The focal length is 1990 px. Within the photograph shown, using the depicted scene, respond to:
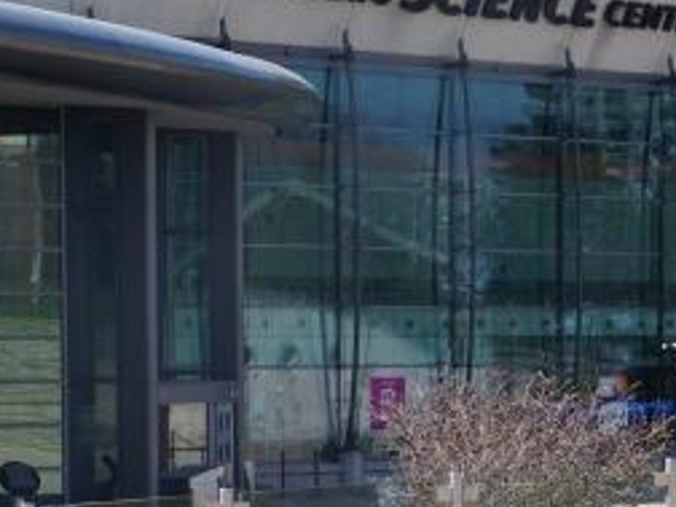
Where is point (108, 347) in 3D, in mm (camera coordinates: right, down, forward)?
(-3399, 1409, 30065)

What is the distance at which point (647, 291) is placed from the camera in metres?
43.5

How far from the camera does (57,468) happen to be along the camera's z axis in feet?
99.0

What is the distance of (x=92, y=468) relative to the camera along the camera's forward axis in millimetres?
30115

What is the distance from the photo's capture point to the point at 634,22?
41.5 meters

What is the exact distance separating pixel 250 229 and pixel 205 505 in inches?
1154

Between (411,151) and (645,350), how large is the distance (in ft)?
23.5

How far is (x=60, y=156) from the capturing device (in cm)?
2995

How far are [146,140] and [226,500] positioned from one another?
2094 cm

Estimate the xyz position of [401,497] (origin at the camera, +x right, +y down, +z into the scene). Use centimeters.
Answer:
(45, 176, 1433)

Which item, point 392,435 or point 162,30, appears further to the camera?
point 162,30

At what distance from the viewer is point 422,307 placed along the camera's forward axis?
135 feet

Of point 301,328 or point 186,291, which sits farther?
point 301,328

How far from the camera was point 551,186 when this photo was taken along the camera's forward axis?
139ft

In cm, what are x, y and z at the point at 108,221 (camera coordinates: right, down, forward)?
(-336, -46, 2985)

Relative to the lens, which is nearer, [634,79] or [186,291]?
[186,291]

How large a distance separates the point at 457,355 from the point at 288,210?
473 centimetres

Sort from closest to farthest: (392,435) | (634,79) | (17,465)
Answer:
1. (392,435)
2. (17,465)
3. (634,79)

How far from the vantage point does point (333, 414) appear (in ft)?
131

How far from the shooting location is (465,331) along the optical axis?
41474mm

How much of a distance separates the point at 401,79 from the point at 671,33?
6.22 m

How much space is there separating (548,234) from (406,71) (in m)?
5.02

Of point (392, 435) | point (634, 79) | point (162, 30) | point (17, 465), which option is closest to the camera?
point (392, 435)
